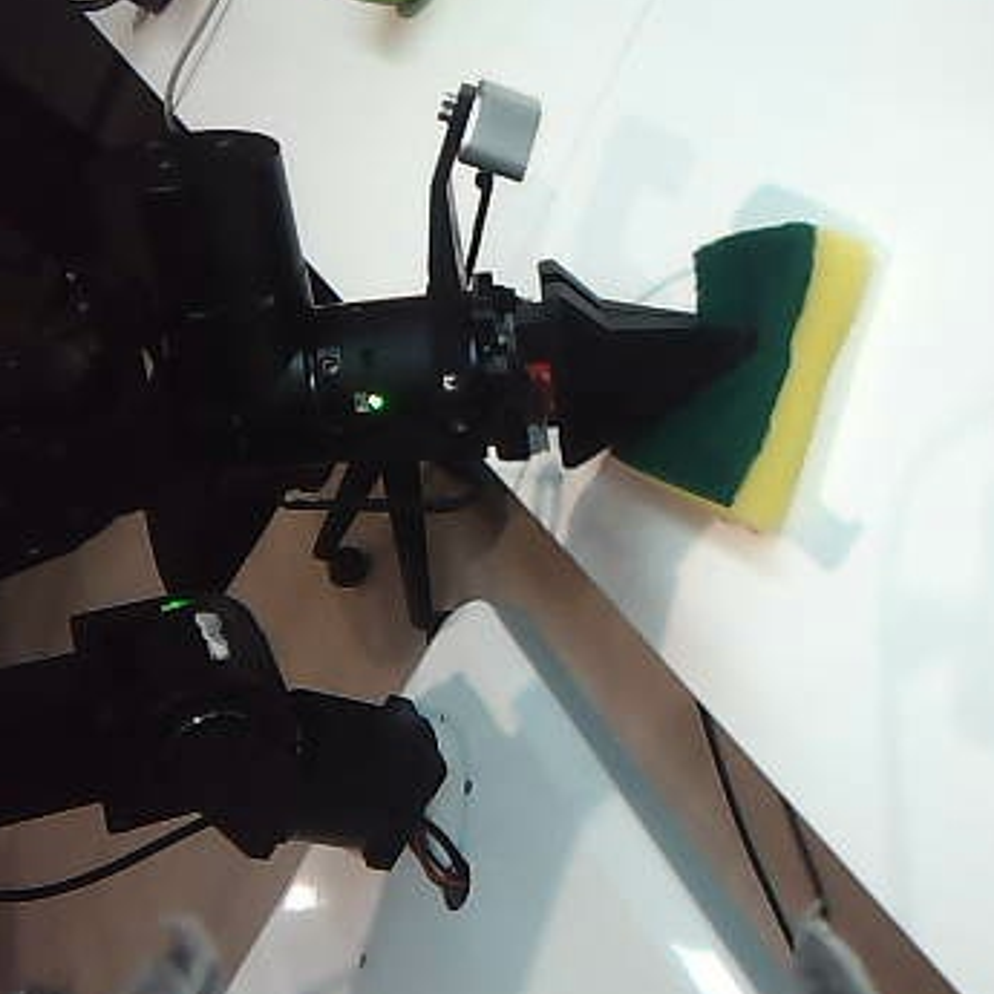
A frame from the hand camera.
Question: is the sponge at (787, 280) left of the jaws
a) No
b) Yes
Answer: a

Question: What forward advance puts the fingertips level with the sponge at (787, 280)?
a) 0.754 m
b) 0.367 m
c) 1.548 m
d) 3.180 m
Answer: b

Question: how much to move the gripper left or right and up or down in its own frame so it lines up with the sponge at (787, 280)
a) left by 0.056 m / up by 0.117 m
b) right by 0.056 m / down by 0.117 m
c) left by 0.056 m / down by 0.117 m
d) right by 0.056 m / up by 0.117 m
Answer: b

